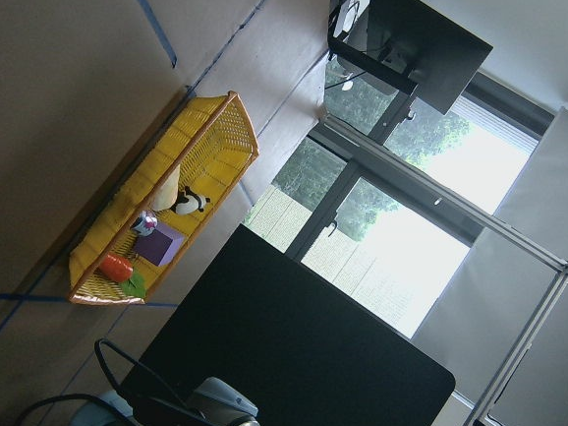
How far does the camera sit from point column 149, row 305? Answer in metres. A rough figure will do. about 1.18 m
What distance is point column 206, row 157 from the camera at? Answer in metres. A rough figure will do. about 0.90 m
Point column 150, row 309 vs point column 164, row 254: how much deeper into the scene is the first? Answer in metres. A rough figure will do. about 0.36 m
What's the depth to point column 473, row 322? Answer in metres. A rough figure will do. about 2.53 m
